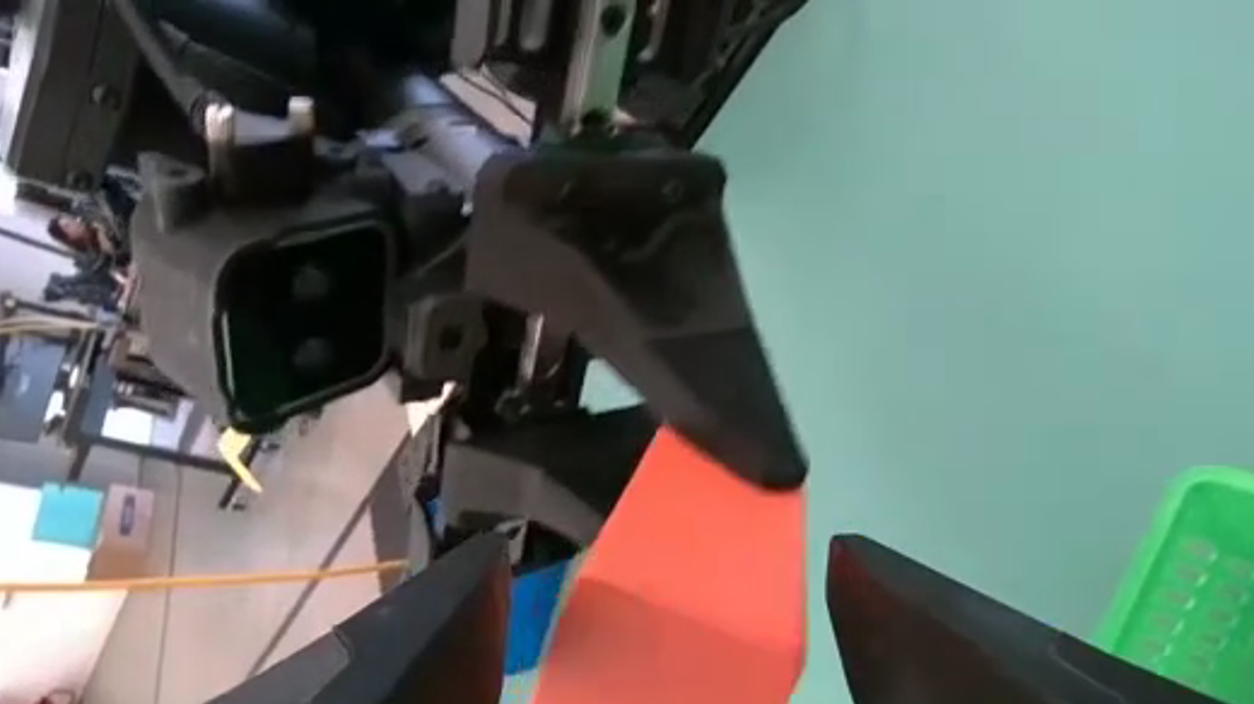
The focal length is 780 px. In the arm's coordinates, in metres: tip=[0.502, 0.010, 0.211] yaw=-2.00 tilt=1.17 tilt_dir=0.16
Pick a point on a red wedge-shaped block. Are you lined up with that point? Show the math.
Red wedge-shaped block: at (676, 652)
Spot straight below the gripper: (676, 577)
Error right in the picture ≈ 0.007 m
Error up in the picture ≈ -0.012 m
Picture right, in the arm's axes = (cos(yaw), sin(yaw)) = (cos(-2.00), sin(-2.00)) = (-0.416, -0.909)
Picture up, in the arm's axes = (-sin(yaw), cos(yaw)) = (0.909, -0.416)
Move = error right × picture right + error up × picture up = 0.007 × (-0.416, -0.909) + (-0.012) × (0.909, -0.416) = (-0.014, -0.001) m
New position = tip + move = (0.502, 0.010) + (-0.014, -0.001) = (0.488, 0.009) m
Length of the move = √((-0.014)² + (-0.001)²) = 0.014 m
Lined up (within 0.02 m)? 0.014 < 0.02, so yes
